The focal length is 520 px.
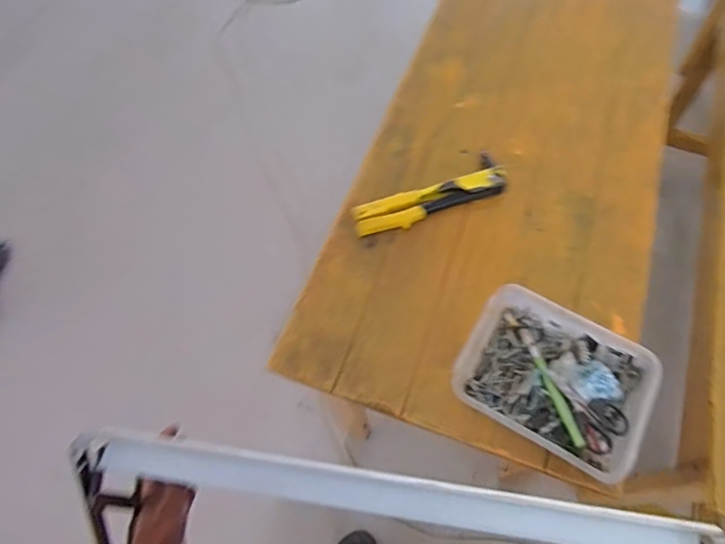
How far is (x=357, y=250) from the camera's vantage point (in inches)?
31.15

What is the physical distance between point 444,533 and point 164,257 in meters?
1.15

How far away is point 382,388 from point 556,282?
0.29 metres

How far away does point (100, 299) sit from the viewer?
1690 millimetres

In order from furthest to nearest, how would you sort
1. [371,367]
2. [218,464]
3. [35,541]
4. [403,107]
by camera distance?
[35,541] → [403,107] → [371,367] → [218,464]

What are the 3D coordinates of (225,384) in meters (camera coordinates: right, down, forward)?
(-0.389, 0.316, 1.602)

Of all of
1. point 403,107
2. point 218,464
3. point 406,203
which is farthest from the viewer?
point 403,107

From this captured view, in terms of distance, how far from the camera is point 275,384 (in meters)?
1.47

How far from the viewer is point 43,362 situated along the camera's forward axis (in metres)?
1.59

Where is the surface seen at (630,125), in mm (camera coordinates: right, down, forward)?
(466, -255, 834)

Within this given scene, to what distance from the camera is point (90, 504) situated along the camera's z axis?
0.58 m

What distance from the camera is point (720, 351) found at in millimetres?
662

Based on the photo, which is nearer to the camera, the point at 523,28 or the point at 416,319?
the point at 416,319

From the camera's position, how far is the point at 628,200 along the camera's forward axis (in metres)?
0.78

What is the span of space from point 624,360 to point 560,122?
0.42 m

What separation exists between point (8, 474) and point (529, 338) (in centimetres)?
155.0

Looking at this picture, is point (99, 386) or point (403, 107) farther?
point (99, 386)

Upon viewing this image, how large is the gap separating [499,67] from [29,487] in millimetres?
1677

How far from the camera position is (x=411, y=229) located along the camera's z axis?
0.80 m

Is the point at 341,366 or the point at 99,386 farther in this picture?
the point at 99,386

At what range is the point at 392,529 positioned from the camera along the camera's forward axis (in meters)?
1.30

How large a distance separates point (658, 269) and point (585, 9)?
879 millimetres

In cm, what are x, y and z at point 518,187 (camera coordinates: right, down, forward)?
(25.3, -13.7, 80.3)
